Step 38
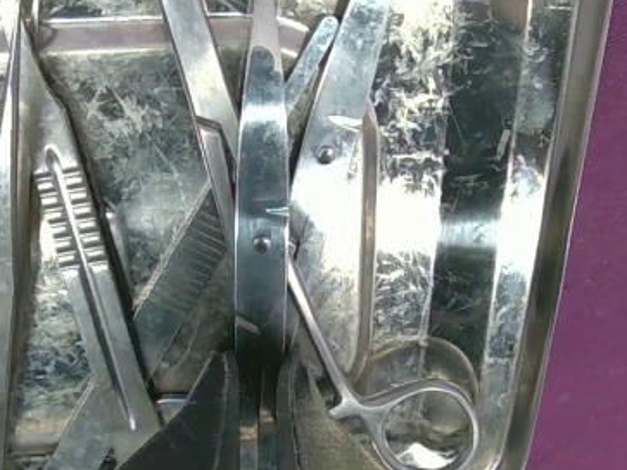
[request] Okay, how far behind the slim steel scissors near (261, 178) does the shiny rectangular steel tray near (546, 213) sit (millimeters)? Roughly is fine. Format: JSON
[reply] {"answer_mm": 22}
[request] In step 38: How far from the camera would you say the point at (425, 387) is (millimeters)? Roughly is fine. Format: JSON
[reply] {"answer_mm": 156}
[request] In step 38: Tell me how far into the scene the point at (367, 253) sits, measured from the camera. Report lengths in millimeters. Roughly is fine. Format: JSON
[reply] {"answer_mm": 144}
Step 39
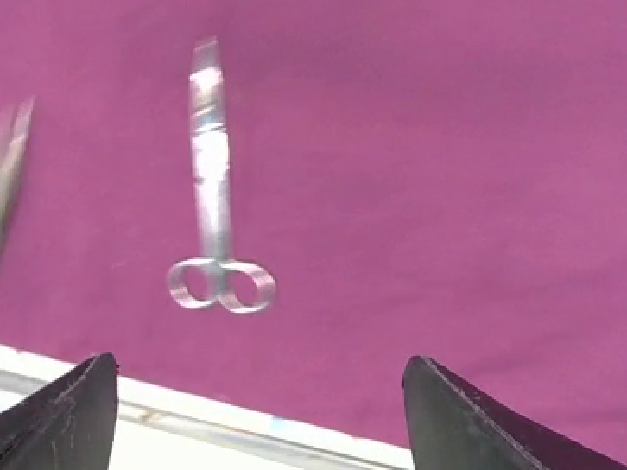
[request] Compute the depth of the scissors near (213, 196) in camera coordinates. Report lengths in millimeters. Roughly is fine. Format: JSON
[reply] {"answer_mm": 337}
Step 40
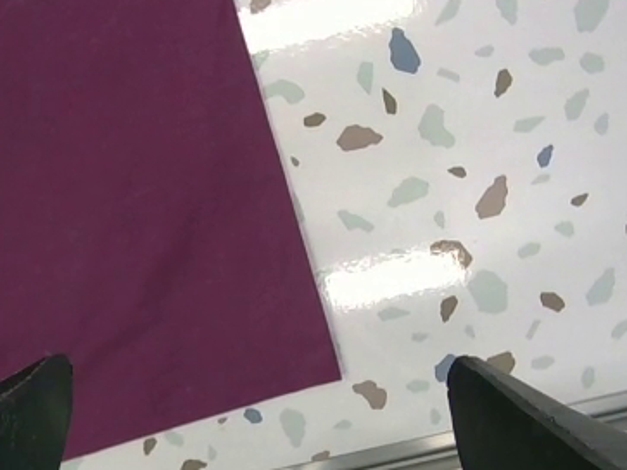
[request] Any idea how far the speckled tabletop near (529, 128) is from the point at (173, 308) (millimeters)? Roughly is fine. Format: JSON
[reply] {"answer_mm": 192}
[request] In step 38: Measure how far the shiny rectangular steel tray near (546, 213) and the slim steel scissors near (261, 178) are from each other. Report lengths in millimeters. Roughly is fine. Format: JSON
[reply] {"answer_mm": 62}
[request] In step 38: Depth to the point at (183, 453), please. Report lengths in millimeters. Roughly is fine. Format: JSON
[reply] {"answer_mm": 87}
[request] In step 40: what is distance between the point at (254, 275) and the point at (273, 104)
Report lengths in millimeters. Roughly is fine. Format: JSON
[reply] {"answer_mm": 82}
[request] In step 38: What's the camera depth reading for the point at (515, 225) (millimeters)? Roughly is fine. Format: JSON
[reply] {"answer_mm": 145}
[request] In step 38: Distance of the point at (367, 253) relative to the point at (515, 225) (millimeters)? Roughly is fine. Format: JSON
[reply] {"answer_mm": 31}
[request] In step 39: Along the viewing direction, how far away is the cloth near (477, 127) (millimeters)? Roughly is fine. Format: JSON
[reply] {"answer_mm": 299}
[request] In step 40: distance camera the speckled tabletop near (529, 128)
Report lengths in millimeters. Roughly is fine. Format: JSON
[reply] {"answer_mm": 337}
